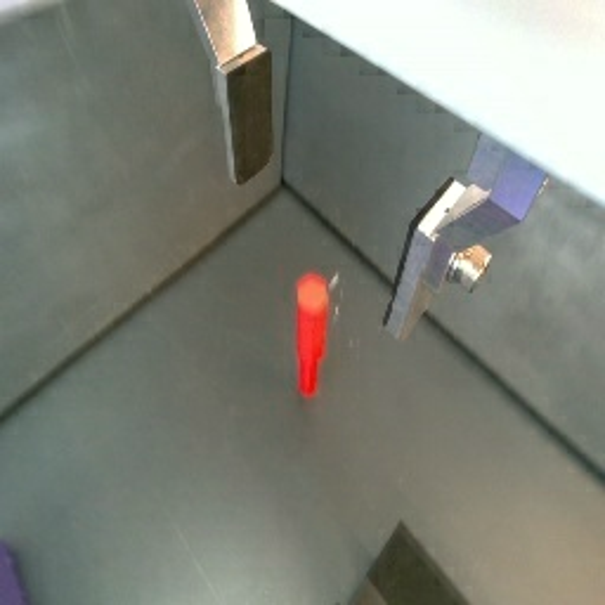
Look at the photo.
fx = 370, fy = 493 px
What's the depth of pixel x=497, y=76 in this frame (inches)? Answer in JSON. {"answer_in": 2.5}
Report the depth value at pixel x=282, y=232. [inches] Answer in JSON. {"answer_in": 16.3}
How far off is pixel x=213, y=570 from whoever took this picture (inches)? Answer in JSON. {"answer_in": 10.2}
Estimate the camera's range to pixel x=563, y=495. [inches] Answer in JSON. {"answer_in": 11.2}
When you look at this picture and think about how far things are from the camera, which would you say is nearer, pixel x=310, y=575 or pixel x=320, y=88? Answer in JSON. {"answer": "pixel x=310, y=575"}
